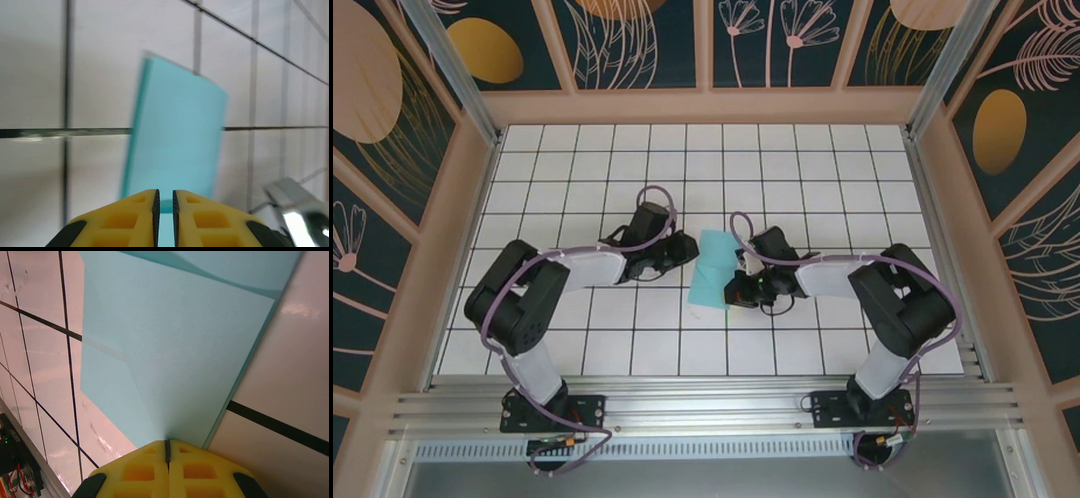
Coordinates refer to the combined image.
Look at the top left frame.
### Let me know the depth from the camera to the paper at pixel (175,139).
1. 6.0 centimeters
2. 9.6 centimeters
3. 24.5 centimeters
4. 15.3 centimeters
4

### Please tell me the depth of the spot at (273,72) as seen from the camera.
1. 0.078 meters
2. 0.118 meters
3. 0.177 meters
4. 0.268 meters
4

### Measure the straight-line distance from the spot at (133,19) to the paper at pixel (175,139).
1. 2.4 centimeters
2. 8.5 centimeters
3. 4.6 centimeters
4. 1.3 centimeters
2

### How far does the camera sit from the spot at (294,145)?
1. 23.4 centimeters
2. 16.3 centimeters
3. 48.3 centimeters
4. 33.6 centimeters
4

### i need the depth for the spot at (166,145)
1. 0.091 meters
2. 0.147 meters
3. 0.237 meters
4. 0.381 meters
2

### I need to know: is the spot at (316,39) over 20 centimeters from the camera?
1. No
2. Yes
2

